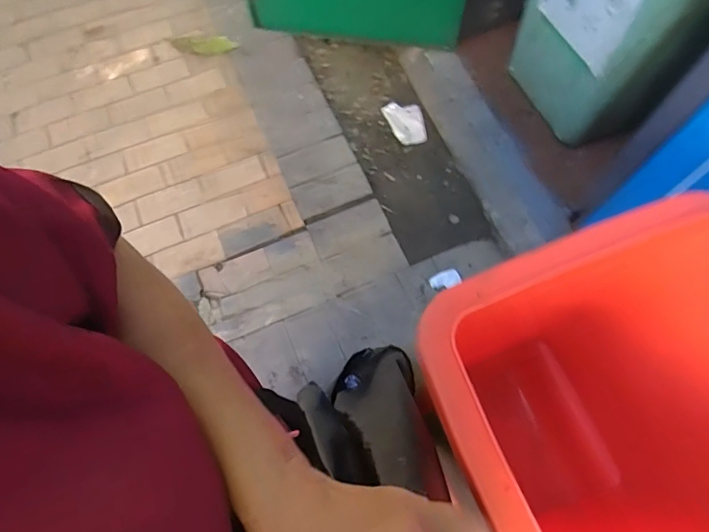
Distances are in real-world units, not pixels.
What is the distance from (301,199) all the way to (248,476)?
1.324m

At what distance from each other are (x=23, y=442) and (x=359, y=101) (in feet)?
5.660

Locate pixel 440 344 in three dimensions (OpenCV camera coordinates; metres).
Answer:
(0.104, 0.095, 0.578)

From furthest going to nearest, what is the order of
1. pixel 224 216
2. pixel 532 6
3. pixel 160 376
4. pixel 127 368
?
pixel 224 216 > pixel 532 6 > pixel 160 376 > pixel 127 368

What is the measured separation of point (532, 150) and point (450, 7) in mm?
557

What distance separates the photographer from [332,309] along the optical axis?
1.412 metres

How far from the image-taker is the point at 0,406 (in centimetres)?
14.4

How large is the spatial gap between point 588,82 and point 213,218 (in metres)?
1.130

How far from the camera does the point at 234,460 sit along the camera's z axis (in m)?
0.252

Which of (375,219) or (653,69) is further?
(375,219)

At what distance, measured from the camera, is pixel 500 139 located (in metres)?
1.507

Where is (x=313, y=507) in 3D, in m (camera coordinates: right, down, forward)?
(-0.021, 0.121, 0.239)

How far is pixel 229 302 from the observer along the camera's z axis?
1421mm

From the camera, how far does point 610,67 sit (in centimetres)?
110.7

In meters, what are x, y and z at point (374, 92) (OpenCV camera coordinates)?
(0.073, -0.637, 1.754)

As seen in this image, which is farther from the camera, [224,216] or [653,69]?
[224,216]

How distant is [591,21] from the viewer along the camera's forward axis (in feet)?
3.573

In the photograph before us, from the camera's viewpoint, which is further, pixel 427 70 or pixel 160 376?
pixel 427 70

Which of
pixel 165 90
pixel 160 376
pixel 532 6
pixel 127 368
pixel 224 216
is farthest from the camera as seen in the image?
pixel 165 90

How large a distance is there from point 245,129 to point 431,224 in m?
0.738

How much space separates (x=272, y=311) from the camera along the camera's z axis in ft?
4.616

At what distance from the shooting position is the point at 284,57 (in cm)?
180.2

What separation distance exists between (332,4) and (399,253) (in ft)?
2.895
